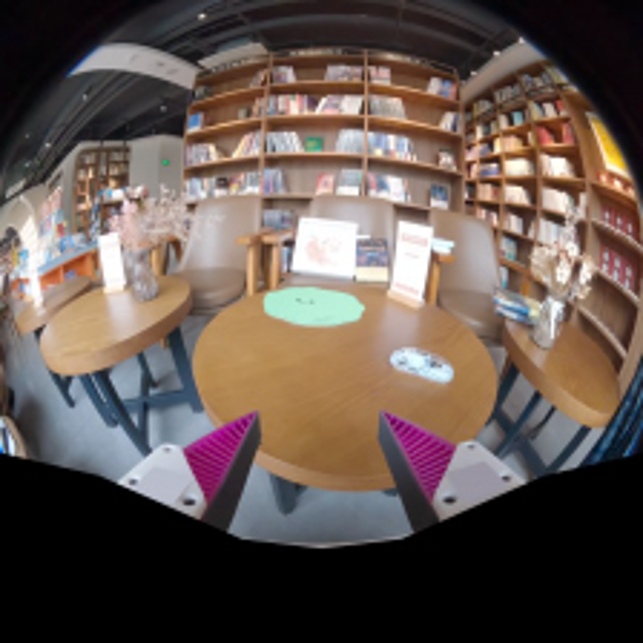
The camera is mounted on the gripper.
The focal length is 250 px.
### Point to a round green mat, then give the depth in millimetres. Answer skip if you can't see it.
column 314, row 305, 624 millimeters

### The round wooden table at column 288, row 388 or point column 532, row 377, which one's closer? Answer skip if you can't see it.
the round wooden table at column 288, row 388

